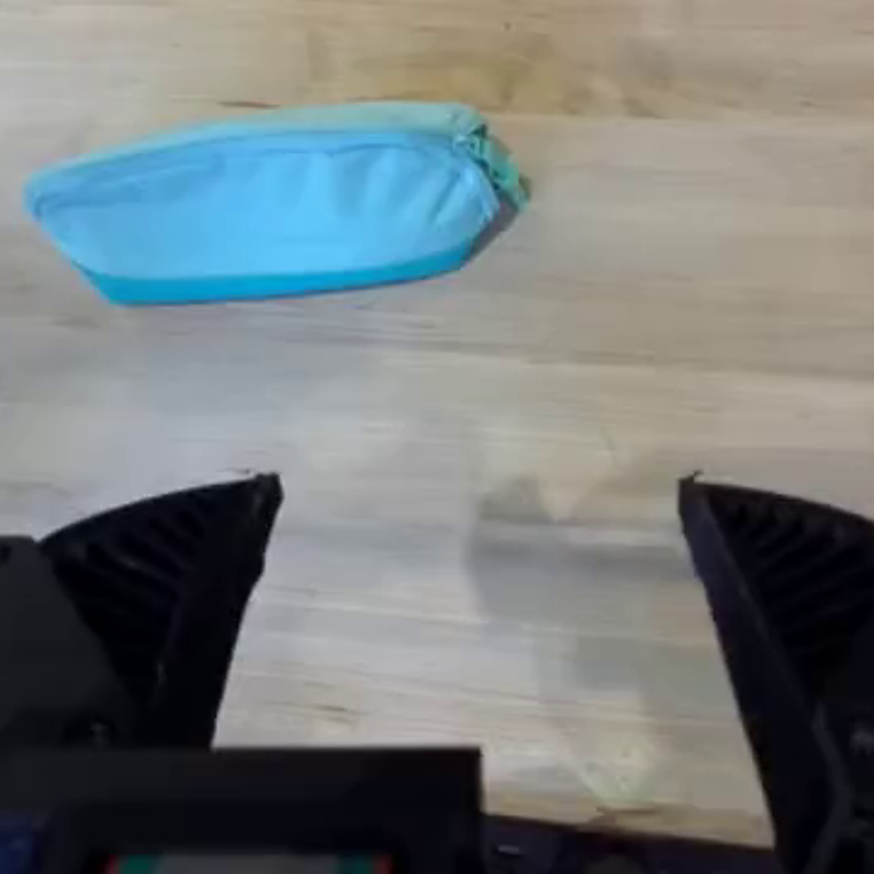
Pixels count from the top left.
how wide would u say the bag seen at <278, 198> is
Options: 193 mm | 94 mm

94 mm

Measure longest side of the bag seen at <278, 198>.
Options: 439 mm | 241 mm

241 mm

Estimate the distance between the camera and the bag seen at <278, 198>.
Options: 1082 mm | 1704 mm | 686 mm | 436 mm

436 mm

